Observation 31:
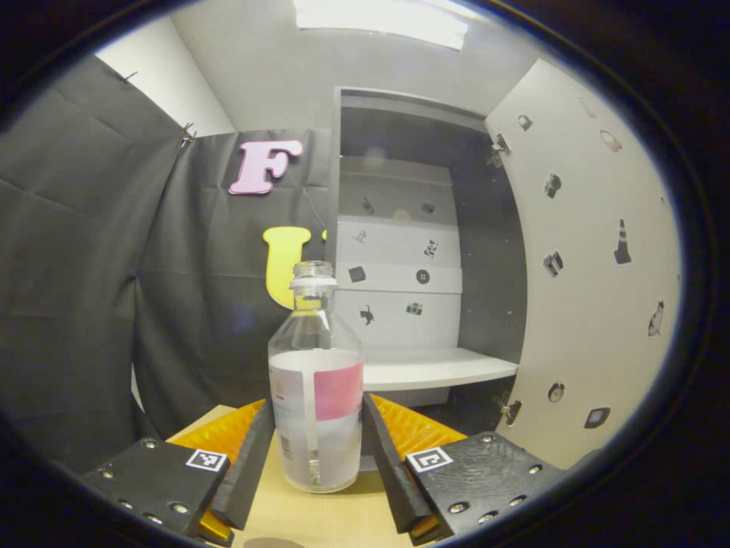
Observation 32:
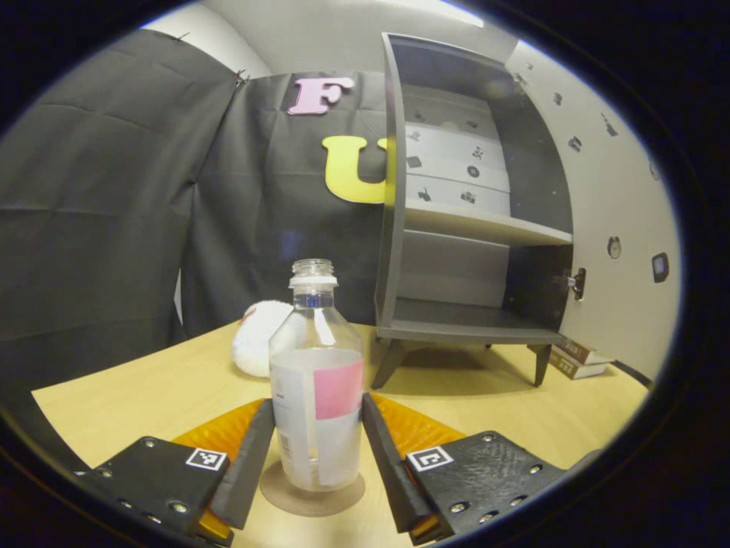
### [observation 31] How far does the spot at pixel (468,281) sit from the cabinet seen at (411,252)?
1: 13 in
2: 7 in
2

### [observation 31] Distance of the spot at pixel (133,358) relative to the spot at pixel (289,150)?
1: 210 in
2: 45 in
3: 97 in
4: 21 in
2

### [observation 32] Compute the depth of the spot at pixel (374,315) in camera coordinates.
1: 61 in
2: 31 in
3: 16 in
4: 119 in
2

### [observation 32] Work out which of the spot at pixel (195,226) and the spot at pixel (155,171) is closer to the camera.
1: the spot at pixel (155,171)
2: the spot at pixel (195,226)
1

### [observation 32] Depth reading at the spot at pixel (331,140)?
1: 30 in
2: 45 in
1

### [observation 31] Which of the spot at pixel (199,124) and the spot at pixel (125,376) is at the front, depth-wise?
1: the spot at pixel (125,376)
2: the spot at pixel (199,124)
1

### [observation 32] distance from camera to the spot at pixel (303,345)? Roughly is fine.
5 in

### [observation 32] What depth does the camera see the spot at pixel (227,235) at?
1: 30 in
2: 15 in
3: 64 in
1

